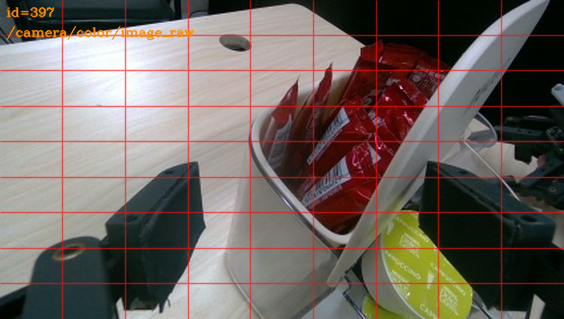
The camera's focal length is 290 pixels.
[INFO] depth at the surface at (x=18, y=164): 23.4 cm
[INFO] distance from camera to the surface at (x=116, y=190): 24.2 cm
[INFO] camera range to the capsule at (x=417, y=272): 13.2 cm
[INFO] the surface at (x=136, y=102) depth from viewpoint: 31.1 cm
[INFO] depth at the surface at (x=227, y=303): 20.9 cm
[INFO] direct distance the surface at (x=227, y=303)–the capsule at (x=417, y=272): 13.8 cm
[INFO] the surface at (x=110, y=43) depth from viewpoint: 36.6 cm
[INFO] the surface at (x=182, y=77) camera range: 35.9 cm
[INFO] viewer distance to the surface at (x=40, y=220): 21.1 cm
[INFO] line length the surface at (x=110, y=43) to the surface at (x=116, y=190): 22.9 cm
